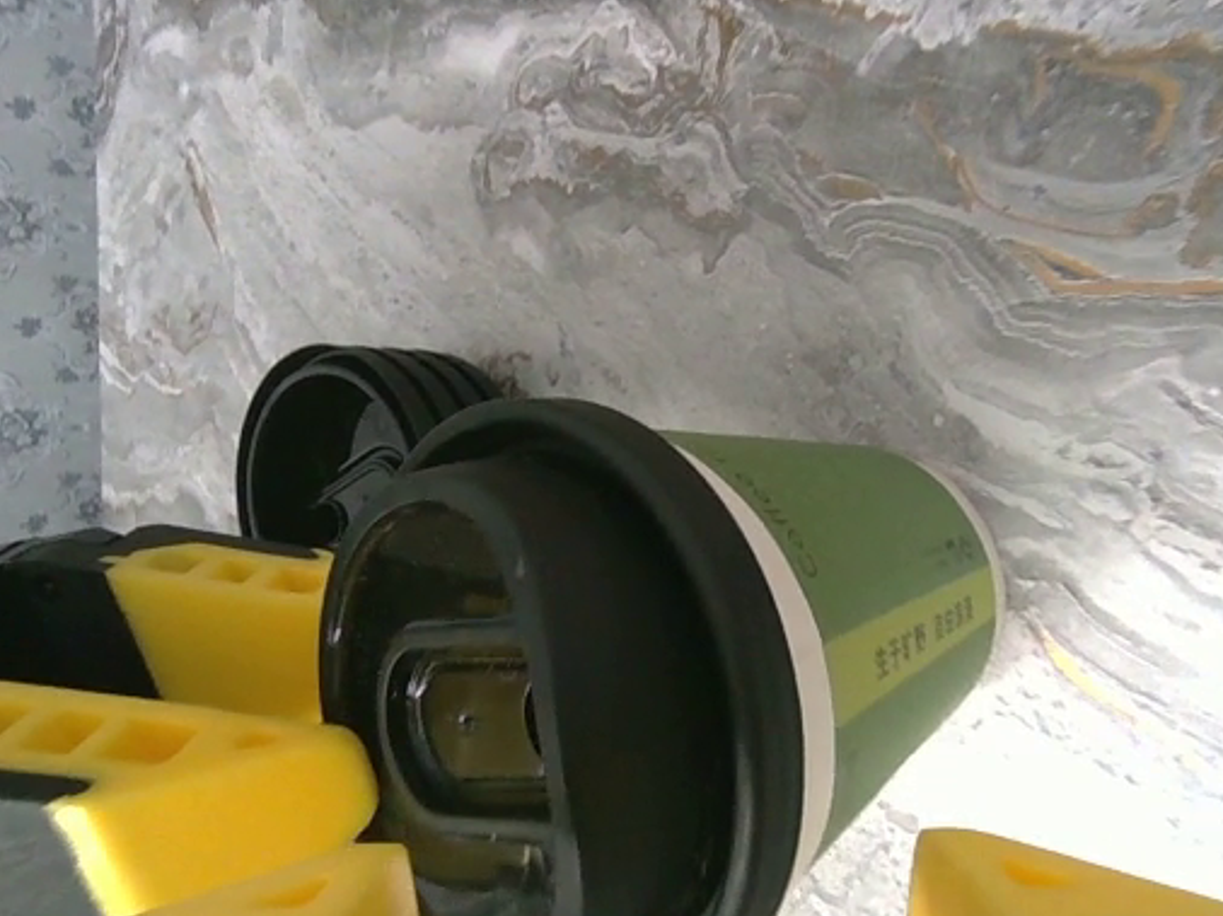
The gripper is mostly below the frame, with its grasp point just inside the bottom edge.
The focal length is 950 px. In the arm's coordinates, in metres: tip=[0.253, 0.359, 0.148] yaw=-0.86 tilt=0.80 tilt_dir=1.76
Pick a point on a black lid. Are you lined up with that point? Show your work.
Black lid: at (339, 414)
Spot straight below the gripper: (776, 819)
Offset right in the picture ≈ -0.204 m
Offset up in the picture ≈ 0.056 m
Picture right, in the arm's axes = (cos(yaw), sin(yaw)) = (cos(-0.86), sin(-0.86)) = (0.652, -0.758)
Picture up, in the arm's axes = (-sin(yaw), cos(yaw)) = (0.758, 0.652)
Move = offset right · picture right + offset up · picture up = -0.204 · (0.652, -0.758) + 0.056 · (0.758, 0.652) = (-0.091, 0.191) m
Goal = tip + move = (0.253, 0.359) + (-0.091, 0.191) = (0.162, 0.550) m
Distance to move = √((-0.091)² + 0.191²) = 0.212 m
Lined up (within 0.02 m)? 0.212 ≥ 0.02, so no
